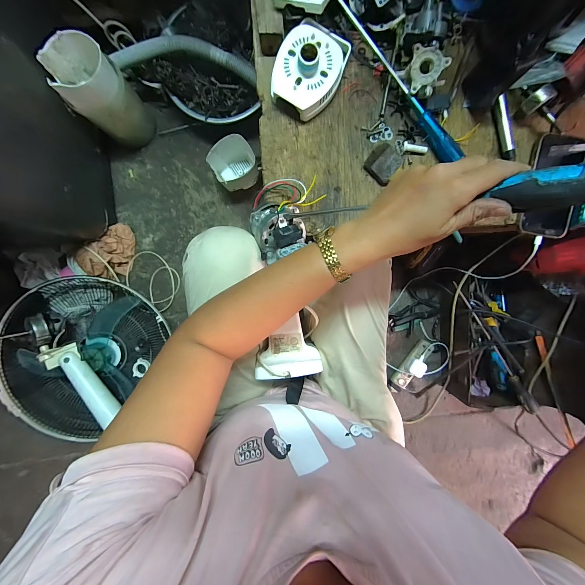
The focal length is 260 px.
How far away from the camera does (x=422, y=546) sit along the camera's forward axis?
193mm

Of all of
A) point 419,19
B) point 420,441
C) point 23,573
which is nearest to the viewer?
point 23,573

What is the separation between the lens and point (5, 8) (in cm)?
48.4

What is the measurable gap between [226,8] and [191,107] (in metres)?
0.217

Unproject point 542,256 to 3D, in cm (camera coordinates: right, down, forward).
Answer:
(53.4, -7.7, 56.3)

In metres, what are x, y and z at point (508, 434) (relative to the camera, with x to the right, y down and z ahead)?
(0.672, 0.441, 0.823)

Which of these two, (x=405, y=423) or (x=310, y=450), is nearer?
(x=310, y=450)

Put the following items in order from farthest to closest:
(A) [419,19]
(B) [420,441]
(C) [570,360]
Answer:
1. (B) [420,441]
2. (C) [570,360]
3. (A) [419,19]

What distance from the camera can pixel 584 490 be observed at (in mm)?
280

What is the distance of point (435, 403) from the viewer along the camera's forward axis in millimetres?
816

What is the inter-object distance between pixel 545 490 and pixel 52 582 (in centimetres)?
46.5

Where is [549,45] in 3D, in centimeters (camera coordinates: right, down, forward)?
(37.8, -36.4, 38.9)

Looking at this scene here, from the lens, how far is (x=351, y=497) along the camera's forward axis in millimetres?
223

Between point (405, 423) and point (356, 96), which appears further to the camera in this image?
point (405, 423)

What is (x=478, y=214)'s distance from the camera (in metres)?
0.234

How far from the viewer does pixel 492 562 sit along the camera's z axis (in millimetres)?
199

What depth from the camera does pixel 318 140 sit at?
44.9 centimetres

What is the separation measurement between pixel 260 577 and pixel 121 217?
87.4 centimetres

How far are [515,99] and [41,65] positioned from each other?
35.48 inches

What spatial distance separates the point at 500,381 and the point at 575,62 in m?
0.656

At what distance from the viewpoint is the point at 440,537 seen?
208mm

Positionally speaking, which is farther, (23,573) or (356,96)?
(356,96)

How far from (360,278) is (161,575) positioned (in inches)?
13.66
